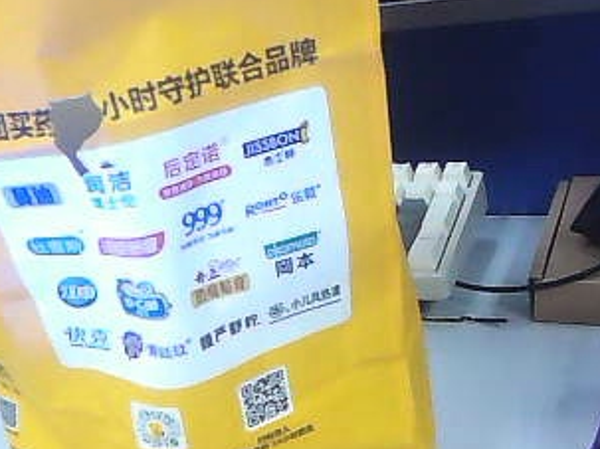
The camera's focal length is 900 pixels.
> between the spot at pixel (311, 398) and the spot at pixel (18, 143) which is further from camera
spot at pixel (311, 398)
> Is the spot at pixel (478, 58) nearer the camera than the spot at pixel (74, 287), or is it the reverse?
spot at pixel (74, 287)
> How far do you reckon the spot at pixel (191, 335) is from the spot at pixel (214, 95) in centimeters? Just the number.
7.6
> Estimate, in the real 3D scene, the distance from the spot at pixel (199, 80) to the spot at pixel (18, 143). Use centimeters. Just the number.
5.6
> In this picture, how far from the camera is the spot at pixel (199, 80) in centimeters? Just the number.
26.0
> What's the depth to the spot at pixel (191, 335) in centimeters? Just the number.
28.4
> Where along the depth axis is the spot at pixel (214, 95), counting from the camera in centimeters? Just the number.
26.4
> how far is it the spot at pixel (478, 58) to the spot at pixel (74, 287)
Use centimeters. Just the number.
44.0
